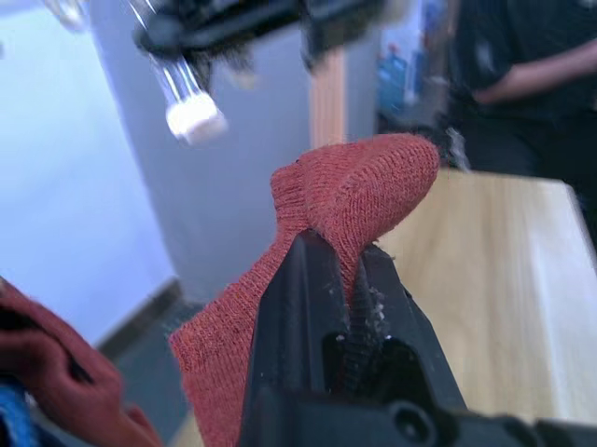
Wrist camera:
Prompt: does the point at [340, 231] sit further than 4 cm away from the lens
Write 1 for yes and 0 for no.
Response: 1

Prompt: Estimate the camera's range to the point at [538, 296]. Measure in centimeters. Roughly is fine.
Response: 31 cm

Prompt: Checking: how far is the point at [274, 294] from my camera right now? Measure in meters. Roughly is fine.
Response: 0.07 m

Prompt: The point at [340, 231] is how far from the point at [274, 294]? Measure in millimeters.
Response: 22 mm

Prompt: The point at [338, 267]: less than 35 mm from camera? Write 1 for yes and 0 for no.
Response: 0

